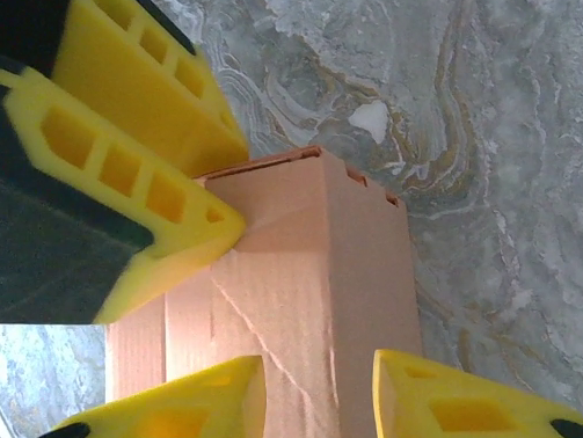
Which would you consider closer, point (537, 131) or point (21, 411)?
point (537, 131)

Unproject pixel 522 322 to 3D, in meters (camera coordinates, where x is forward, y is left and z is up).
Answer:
(0.180, -0.094, -0.042)

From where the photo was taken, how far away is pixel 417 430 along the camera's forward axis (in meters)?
0.062

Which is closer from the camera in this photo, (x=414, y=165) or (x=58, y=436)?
(x=58, y=436)

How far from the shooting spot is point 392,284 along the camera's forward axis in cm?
15.3

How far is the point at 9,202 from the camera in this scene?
75 millimetres

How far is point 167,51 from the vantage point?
12.4 centimetres

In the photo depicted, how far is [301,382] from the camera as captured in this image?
111 mm

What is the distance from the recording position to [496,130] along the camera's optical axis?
0.192 m

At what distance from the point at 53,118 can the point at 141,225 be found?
0.026 metres

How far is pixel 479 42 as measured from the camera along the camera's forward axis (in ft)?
0.652

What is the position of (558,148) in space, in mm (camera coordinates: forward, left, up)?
(180, -110, 29)

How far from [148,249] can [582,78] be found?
18.4cm

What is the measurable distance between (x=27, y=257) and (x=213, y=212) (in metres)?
0.041

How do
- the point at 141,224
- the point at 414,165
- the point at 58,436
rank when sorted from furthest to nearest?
1. the point at 414,165
2. the point at 141,224
3. the point at 58,436

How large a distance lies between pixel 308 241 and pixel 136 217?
0.141 feet

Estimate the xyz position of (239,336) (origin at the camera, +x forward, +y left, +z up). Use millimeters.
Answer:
(123, 14, -31)

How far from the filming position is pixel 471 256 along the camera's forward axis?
191 millimetres

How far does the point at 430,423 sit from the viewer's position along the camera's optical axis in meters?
0.064

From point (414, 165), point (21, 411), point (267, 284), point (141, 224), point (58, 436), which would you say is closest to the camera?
point (58, 436)

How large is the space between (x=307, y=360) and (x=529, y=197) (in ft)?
0.416

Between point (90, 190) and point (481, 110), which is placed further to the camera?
point (481, 110)

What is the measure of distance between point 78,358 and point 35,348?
40 millimetres
